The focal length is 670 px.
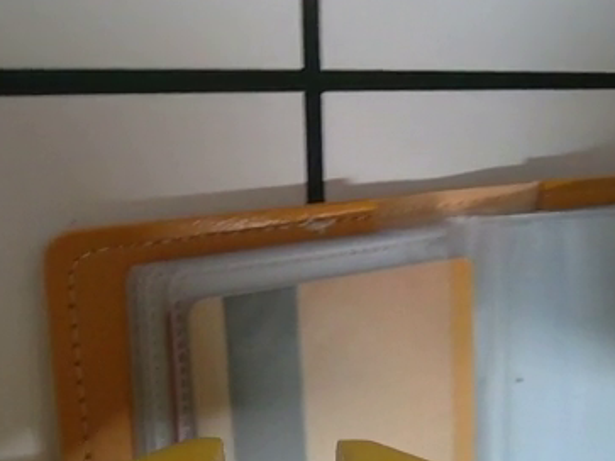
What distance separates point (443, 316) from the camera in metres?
0.125

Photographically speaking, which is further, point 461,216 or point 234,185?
point 461,216

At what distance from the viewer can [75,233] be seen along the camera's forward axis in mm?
98

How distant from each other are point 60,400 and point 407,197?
0.072 meters

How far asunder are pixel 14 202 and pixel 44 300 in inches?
0.61

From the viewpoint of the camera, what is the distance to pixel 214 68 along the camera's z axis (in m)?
0.109

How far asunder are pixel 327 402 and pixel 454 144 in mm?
58

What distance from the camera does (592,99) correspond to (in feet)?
0.512

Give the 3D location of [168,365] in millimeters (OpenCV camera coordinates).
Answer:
(-21, 21, 102)

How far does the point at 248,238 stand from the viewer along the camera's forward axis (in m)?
0.111

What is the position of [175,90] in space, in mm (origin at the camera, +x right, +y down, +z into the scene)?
(-21, -22, 106)

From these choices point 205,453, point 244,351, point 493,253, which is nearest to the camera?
point 205,453

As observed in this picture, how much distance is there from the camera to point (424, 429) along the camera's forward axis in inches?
4.92

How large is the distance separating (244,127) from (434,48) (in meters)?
0.044

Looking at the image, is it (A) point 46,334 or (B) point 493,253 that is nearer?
(A) point 46,334

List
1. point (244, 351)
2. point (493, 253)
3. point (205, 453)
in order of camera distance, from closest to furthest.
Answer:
point (205, 453), point (244, 351), point (493, 253)

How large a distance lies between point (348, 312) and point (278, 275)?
15 millimetres

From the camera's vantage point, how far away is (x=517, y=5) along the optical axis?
141 millimetres

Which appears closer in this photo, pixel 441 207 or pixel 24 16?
pixel 24 16

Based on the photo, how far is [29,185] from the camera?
0.096 metres

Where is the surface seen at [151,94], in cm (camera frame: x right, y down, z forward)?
(-2.5, -2.1, 10.4)

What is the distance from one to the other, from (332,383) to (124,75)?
61 millimetres

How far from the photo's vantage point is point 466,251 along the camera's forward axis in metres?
0.128
